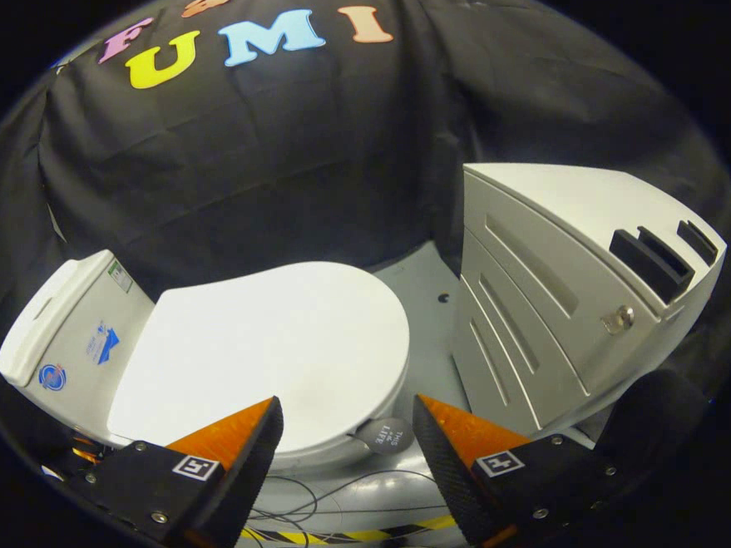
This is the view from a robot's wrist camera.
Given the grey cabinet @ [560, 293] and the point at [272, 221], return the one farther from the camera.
the point at [272, 221]

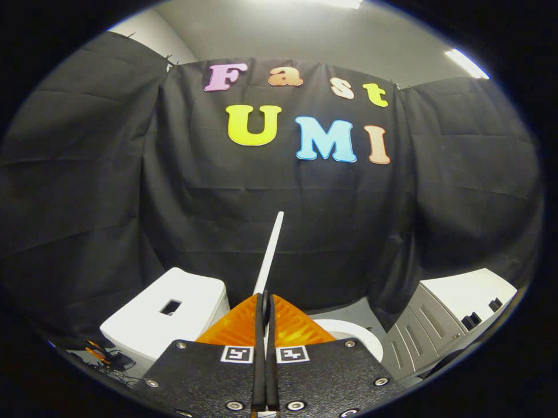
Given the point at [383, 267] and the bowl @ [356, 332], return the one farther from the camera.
the point at [383, 267]

